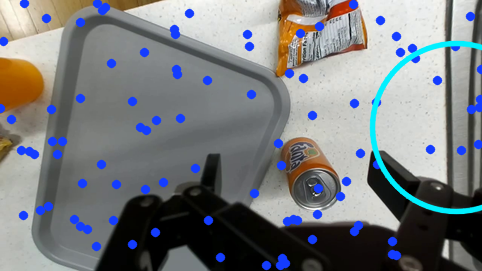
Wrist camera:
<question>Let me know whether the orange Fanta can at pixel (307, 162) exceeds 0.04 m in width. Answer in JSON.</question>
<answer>{"estimate": true}</answer>
